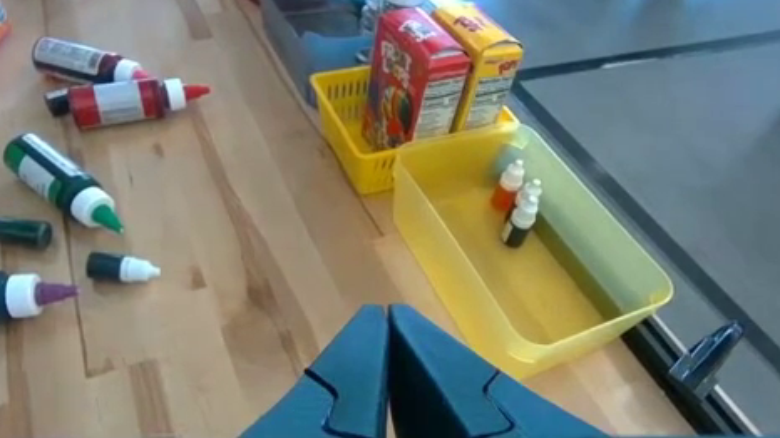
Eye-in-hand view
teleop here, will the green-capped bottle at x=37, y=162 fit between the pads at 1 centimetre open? Nope
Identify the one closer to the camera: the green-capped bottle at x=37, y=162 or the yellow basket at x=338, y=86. green-capped bottle
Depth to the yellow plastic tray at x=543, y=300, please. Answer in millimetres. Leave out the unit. 411
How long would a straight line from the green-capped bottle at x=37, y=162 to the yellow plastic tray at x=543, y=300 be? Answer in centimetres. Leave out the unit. 39.3
